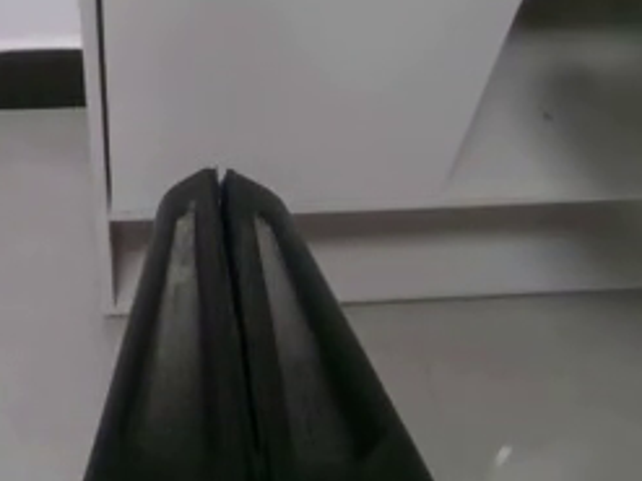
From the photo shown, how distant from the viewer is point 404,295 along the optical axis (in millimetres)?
714

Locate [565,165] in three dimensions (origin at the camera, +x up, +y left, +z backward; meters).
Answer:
(0.053, -0.166, -0.638)

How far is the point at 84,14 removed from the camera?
1.383 ft

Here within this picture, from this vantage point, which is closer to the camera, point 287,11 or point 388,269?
point 287,11

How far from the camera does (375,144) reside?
0.555 meters

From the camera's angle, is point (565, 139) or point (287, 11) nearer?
point (287, 11)

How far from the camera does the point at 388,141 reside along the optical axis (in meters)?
0.555

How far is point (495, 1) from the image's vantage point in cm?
47.9

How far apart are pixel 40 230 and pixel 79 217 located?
0.036m

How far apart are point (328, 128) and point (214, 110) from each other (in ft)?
0.247

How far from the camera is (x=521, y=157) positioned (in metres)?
0.636

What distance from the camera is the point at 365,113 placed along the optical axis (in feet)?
1.736

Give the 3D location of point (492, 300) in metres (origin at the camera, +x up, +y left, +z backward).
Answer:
(-0.049, -0.135, -0.739)

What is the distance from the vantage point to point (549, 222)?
0.753 m

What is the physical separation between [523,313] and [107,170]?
1.250 feet

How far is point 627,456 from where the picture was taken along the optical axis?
0.678 m

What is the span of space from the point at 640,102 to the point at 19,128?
1.665 ft

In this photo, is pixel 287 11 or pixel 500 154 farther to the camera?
pixel 500 154

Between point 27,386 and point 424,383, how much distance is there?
0.304m

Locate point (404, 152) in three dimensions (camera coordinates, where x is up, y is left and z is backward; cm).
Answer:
(5.7, -5.0, -56.5)

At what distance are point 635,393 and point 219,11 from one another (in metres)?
0.461
